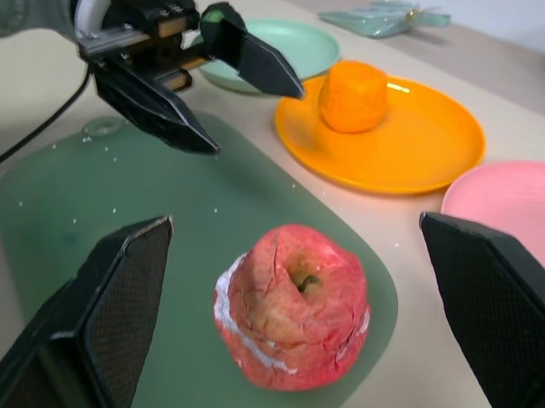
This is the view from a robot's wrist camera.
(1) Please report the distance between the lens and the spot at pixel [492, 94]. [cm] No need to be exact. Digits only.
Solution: 44
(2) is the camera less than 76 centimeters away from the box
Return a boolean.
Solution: not visible
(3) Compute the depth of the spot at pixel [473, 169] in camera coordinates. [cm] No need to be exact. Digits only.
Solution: 30
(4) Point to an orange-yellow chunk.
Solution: [354, 95]
